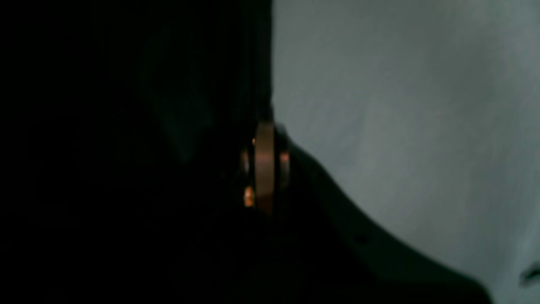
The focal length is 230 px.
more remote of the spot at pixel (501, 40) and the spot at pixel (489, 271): spot at pixel (489, 271)
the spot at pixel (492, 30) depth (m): 0.10
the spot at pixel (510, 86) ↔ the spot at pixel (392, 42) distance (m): 0.06
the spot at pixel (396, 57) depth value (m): 0.11
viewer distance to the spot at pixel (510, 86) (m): 0.10
